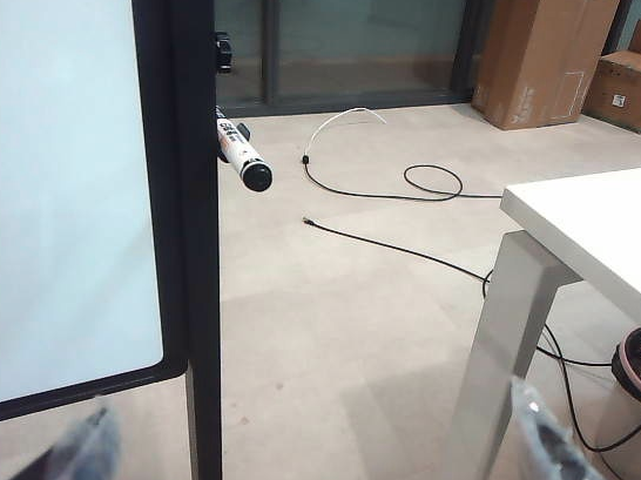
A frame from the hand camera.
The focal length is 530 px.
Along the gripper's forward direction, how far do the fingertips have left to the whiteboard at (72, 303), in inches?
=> 7.1 inches
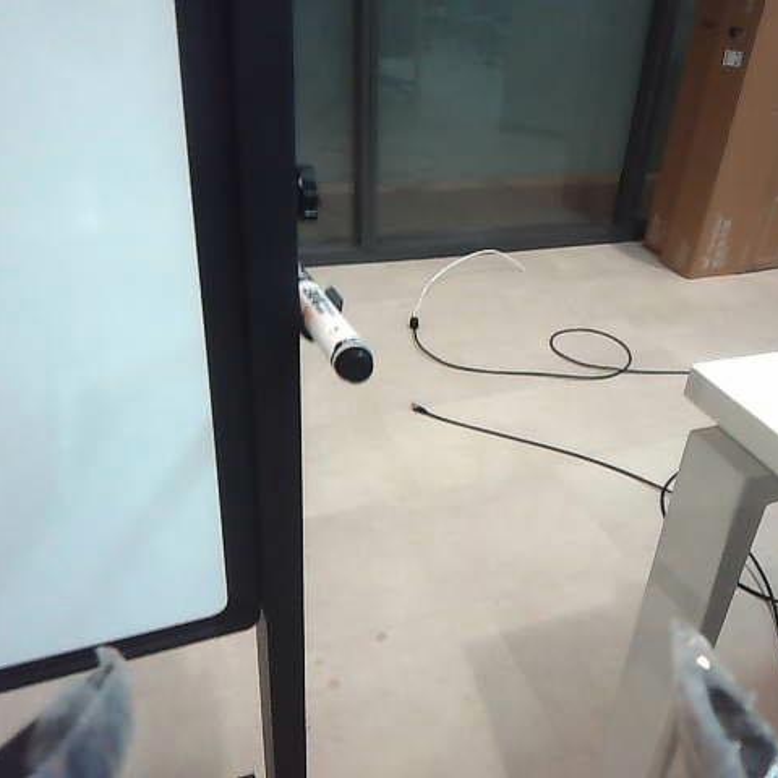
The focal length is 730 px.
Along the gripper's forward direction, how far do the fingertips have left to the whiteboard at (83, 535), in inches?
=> 7.1 inches
